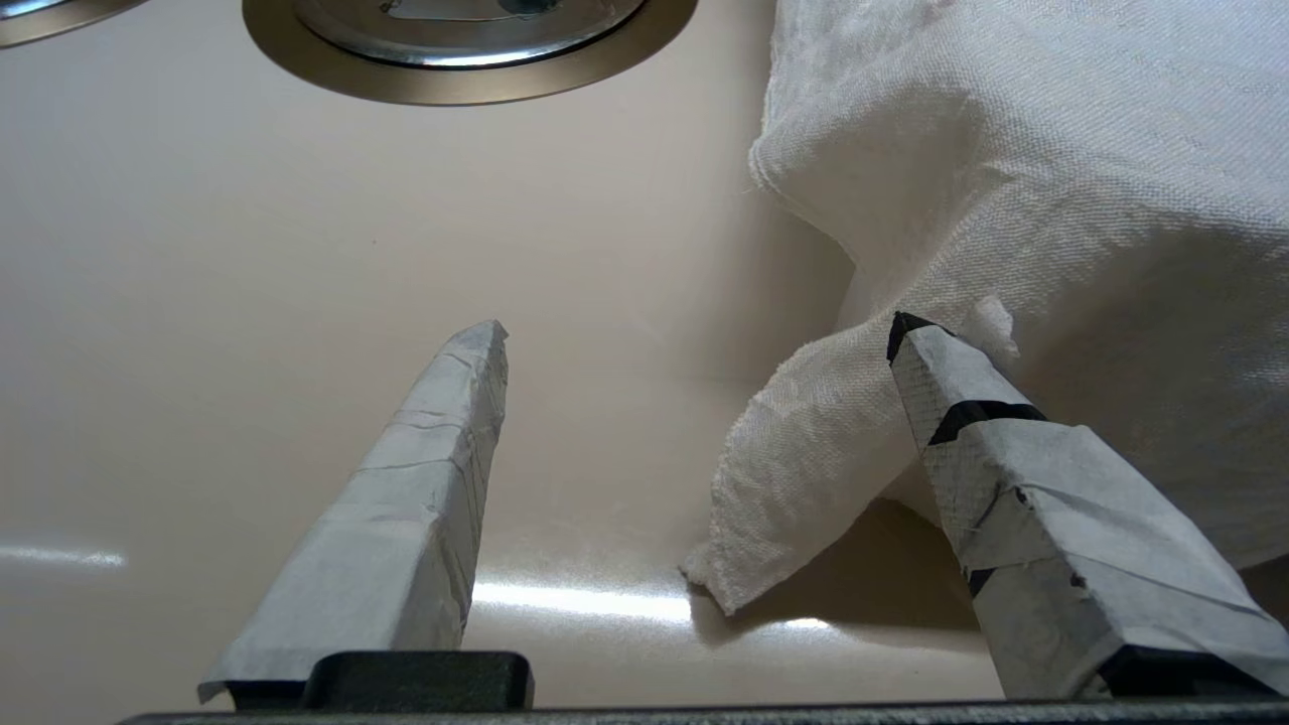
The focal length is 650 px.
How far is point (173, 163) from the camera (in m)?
0.288
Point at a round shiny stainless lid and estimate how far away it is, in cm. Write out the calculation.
Pixel: (436, 33)
Endpoints: (317, 34), (602, 34)
Size in pixels = 602 − 317 = 285 px
Real size ≈ 15.4 cm
Depth = focal length × real size ÷ size in pixels = 650 × 15.4 ÷ 285 = 35.1 cm
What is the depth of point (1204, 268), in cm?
10.2
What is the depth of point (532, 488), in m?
0.207
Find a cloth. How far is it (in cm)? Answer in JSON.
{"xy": [1027, 147], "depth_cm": 11.0}
